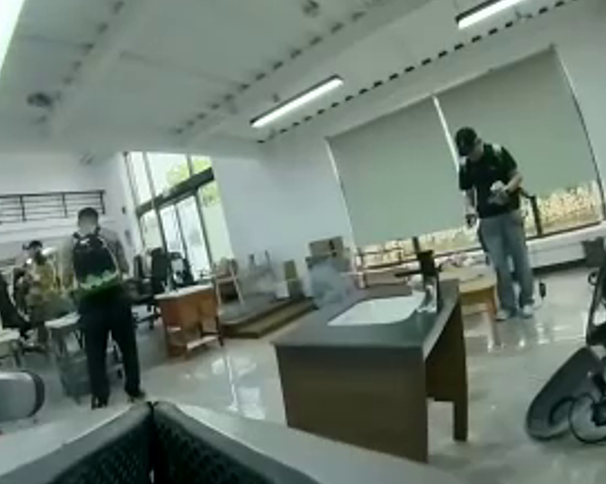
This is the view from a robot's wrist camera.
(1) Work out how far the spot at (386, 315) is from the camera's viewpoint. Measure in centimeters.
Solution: 124.4 cm, roughly.
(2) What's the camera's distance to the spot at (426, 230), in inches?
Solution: I'd estimate 189.3 in.
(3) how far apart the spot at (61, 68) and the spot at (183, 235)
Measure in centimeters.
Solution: That's roughly 339.7 cm.
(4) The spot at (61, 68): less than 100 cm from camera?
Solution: no
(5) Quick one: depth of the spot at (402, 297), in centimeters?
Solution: About 150.5 cm.
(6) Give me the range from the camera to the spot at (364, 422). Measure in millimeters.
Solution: Maybe 988 mm.
